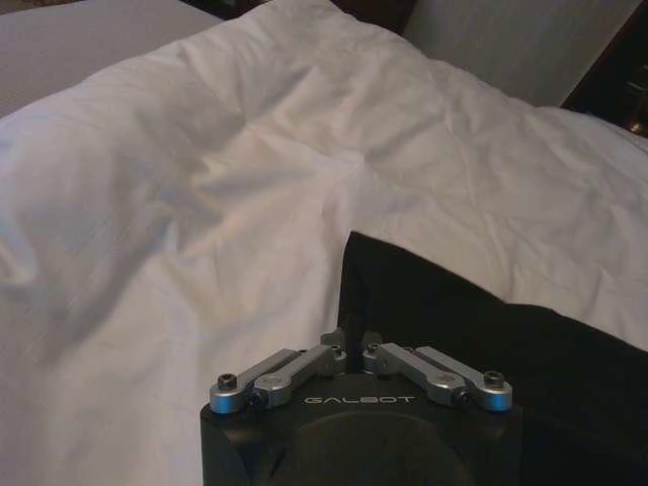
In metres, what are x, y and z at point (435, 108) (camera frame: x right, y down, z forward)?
(0.226, -0.291, 0.819)

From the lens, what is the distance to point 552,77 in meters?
3.199

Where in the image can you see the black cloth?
[476,333]

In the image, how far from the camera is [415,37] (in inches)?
121.93

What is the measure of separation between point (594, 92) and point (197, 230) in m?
3.735

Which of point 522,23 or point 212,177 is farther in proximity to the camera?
point 522,23

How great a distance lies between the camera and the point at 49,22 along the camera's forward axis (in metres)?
0.877

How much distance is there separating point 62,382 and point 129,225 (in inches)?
4.15

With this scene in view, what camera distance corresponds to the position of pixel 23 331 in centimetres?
19.2

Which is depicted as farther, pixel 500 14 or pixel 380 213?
pixel 500 14

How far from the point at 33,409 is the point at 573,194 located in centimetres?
85.0

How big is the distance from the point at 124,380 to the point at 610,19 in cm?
392.9

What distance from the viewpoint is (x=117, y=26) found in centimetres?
100.3

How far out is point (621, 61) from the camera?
2.938m

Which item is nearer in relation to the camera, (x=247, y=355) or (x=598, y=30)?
(x=247, y=355)

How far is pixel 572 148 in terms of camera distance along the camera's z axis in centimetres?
106.0

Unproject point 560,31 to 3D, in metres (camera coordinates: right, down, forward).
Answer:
(1.779, -1.659, 3.009)

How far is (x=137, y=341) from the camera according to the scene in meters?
0.232
